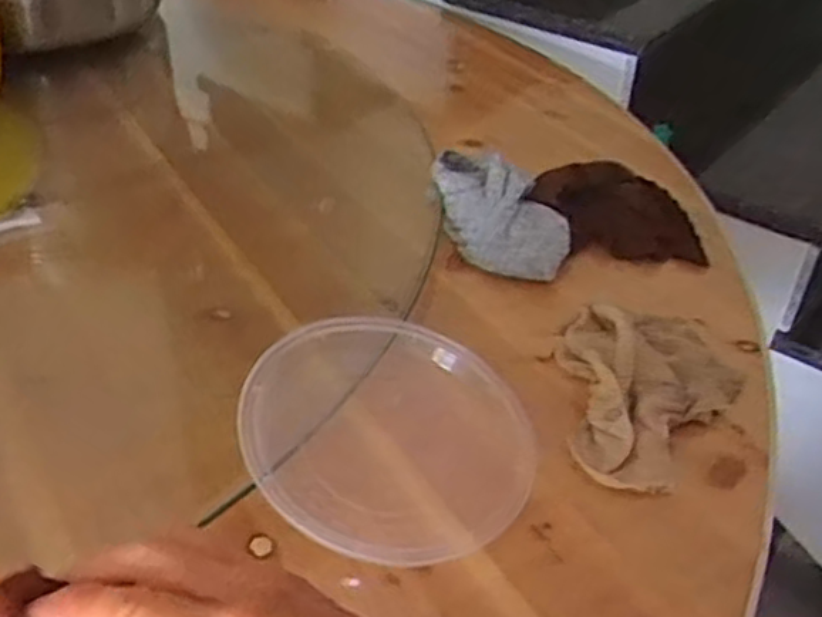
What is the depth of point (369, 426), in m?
0.51
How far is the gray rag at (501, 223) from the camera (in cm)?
70.8
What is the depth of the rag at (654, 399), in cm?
56.7
